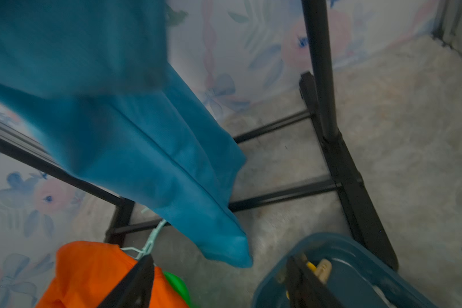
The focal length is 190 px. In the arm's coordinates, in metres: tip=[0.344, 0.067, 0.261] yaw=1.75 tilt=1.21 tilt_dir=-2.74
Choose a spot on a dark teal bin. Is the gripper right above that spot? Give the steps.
Dark teal bin: at (359, 271)
Going straight down, the gripper lands at: (313, 305)
Offset right in the image ≈ 0.068 m
Offset up in the image ≈ 0.030 m
Image right, in the arm's axes = (cos(yaw), sin(yaw)) = (cos(1.75), sin(1.75)) = (-0.178, 0.984)
Image up, in the arm's axes = (-sin(yaw), cos(yaw)) = (-0.984, -0.178)
Move = offset right · image right + offset up · image up = 0.068 · (-0.178, 0.984) + 0.030 · (-0.984, -0.178) = (-0.042, 0.062) m
Goal = tip + move = (0.344, 0.067) + (-0.042, 0.062) = (0.302, 0.129) m
Length of the move = √((-0.042)² + 0.062²) = 0.075 m
Lined up (within 0.02 m)? 0.075 ≥ 0.02, so no
